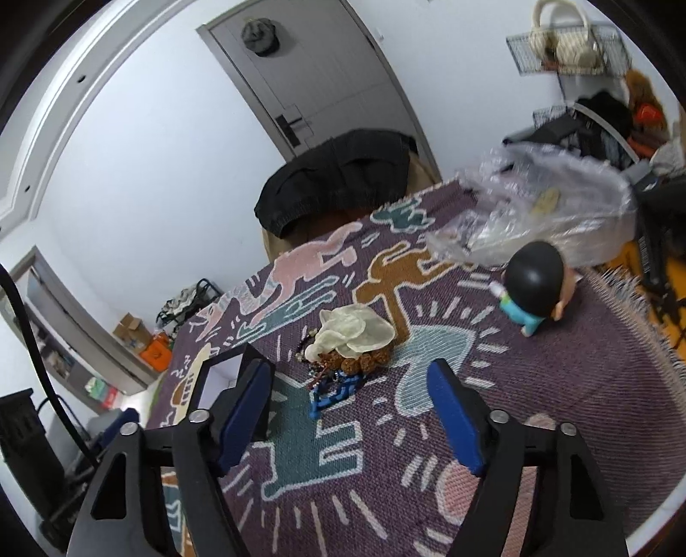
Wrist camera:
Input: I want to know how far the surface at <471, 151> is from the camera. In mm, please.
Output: 1040 mm
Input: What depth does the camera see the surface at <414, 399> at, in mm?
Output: 229 mm
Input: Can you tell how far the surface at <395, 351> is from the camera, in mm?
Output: 279 mm
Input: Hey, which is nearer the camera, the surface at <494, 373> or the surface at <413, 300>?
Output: the surface at <494, 373>
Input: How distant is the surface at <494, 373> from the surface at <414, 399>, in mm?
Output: 78 mm
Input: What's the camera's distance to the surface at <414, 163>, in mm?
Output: 631 mm
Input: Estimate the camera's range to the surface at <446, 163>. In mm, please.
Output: 1429 mm
